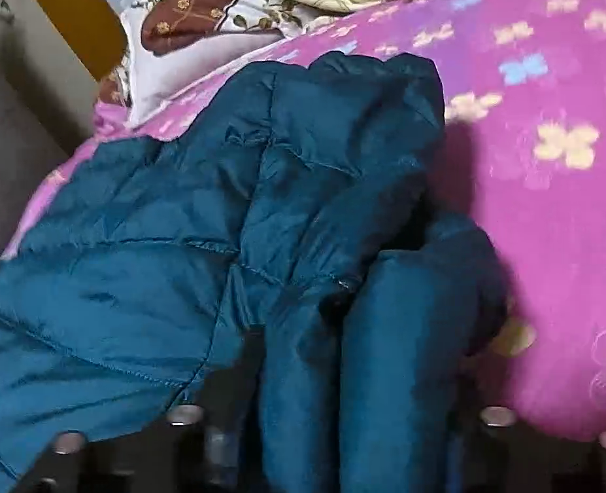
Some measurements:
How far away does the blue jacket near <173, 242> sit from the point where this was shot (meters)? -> 0.175
